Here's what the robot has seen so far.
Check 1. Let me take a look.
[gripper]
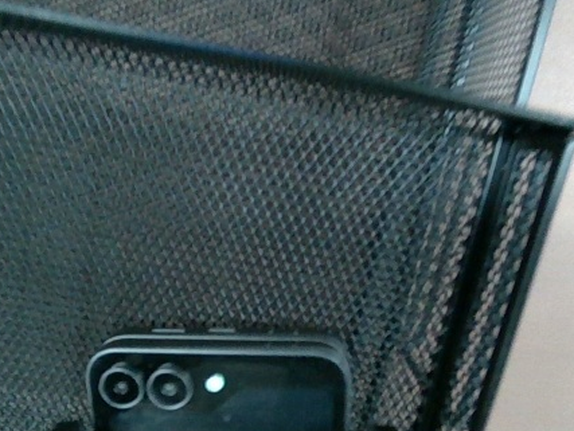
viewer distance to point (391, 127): 265 mm.
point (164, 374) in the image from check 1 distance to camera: 138 mm.
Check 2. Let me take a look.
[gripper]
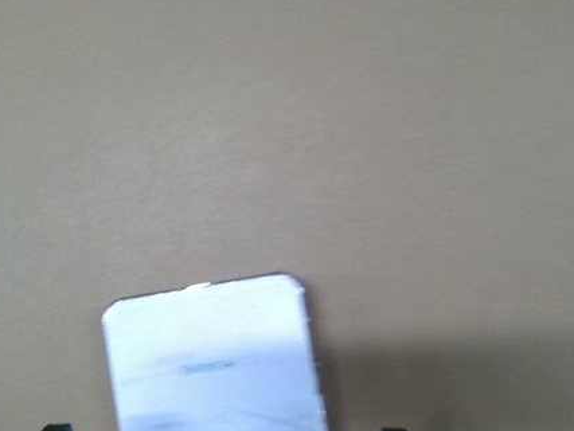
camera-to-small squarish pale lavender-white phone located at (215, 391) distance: 185 mm.
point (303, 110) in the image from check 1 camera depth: 264 mm.
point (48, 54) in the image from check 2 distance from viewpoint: 218 mm.
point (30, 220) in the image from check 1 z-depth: 265 mm.
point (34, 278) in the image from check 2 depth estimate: 207 mm.
